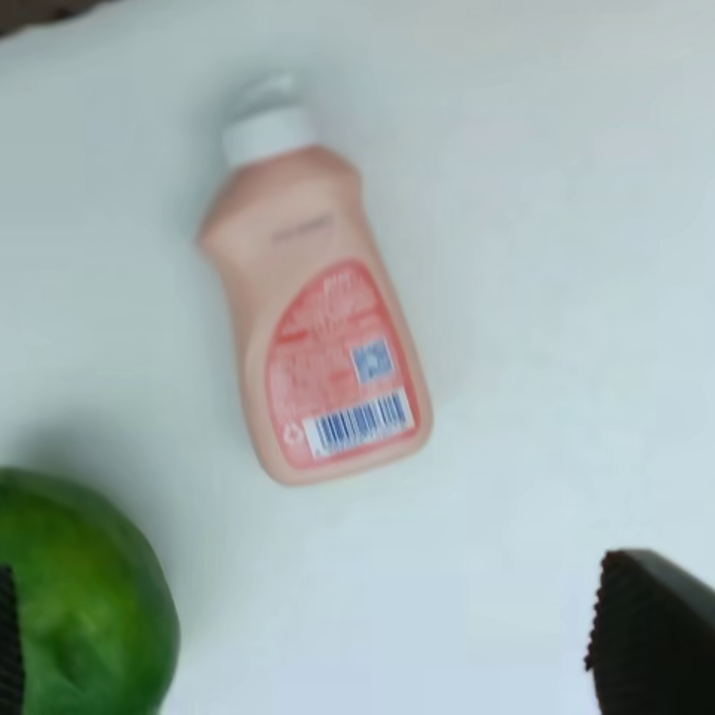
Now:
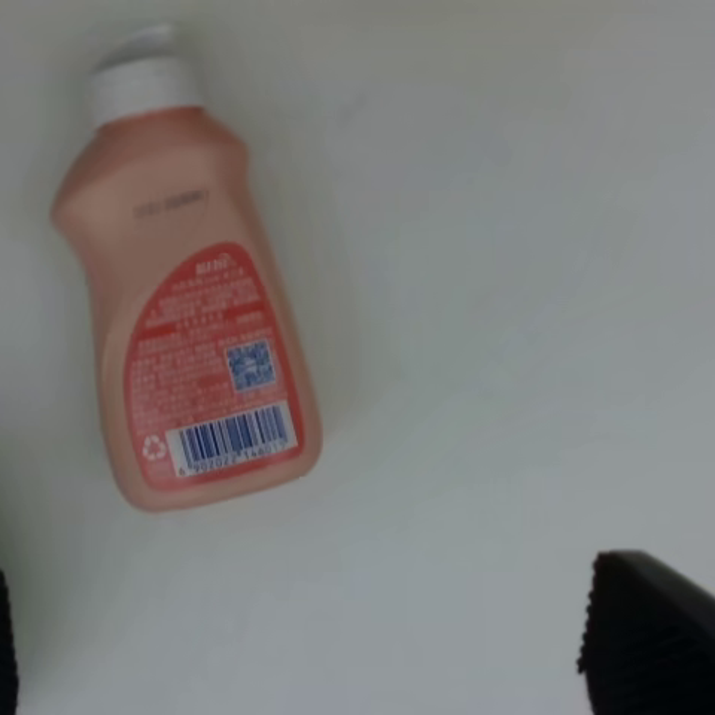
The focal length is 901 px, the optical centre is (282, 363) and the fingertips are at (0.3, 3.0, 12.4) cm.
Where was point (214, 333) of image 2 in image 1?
[340, 335]
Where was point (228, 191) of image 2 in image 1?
[347, 214]
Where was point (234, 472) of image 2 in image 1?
[361, 451]
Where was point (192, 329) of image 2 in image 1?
[322, 334]
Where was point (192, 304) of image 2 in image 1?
[321, 312]
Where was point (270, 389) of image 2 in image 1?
[389, 380]
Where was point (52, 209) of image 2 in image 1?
[197, 237]
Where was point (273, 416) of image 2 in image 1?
[393, 402]
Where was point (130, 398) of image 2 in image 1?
[271, 393]
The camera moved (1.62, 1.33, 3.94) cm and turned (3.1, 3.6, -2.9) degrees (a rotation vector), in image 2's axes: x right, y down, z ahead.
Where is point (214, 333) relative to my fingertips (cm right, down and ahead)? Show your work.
In image 1: (340, 335)
Lens distortion: small
With the camera's turn undone = (340, 335) rotated by (-3.1, -3.6, 2.9) degrees = (283, 385)
Disparity in x = 283 - 214 = 69 px
Pixels from centre = 283 - 282 = 1 px
Depth = (focal length × move right - pixels from centre × move ahead) / disparity = (901 × 1.62 - 1 × 3.94) / 69 = (1459.62 - 3.94) / 69 = 1455.68 / 69 = 21.1 cm
Right of the camera = (x - centre x) × depth / focal length = (214 - 282) × 21.1 / 901 = -1.6 cm
Down from the camera = (y - centre y) × depth / focal length = (333 - 363) × 21.1 / 901 = -0.7 cm
Offset = (right, down, depth) - fingertips = (-1.6, -0.7, 21.1) - (0.3, 3.0, 12.4) = (-1.9, -3.7, 8.7) cm
If I closed now, would that point be between the fingertips? no
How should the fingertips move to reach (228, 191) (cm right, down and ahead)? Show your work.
In image 1: (347, 214)
Lens distortion: small
With the camera's turn undone = (347, 214) rotated by (-3.1, -3.6, 2.9) degrees = (296, 266)
Disparity in y = 266 - 191 = 75 px
Pixels from centre = 266 - 363 = -97 px
Depth = (focal length × move down - pixels from centre × move ahead) / disparity = (901 × 1.33 - (-97) × 3.94) / 75 = (1198.33 - (-382.18)) / 75 = 1580.51 / 75 = 21.1 cm
Right of the camera = (x - centre x) × depth / focal length = (228 - 282) × 21.1 / 901 = -1.3 cm
Down from the camera = (y - centre y) × depth / focal length = (191 - 363) × 21.1 / 901 = -4.0 cm
Offset = (right, down, depth) - fingertips = (-1.3, -4.0, 21.1) - (0.3, 3.0, 12.4) = (-1.6, -7.0, 8.7) cm
If I closed now, would that point be between the fingertips? no
